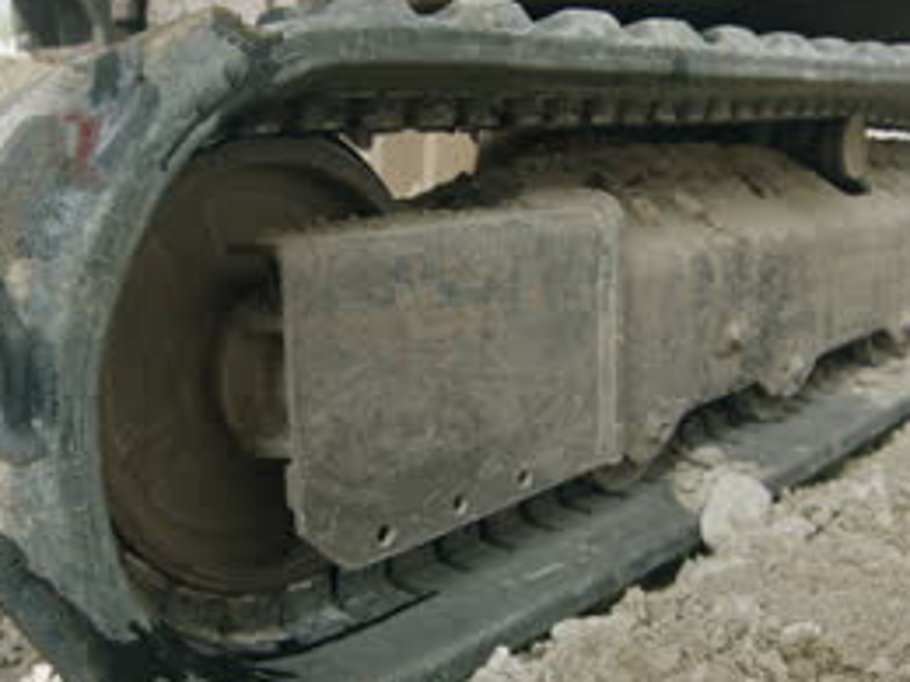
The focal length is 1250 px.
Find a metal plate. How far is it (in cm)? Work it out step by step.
Position in the image: (446, 368)
Endpoints: (292, 505), (617, 215)
Size in the image = sqrt((617 - 292)**2 + (505 - 215)**2) = 436 px
Physical size ~ 51.1 cm
Depth = focal length * physical size / size in the image = 1250 * 51.1 / 436 = 146.5 cm
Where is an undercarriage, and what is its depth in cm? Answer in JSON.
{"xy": [428, 327], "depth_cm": 144.2}
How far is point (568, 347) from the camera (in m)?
1.619
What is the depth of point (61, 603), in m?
1.131
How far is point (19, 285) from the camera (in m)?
1.078
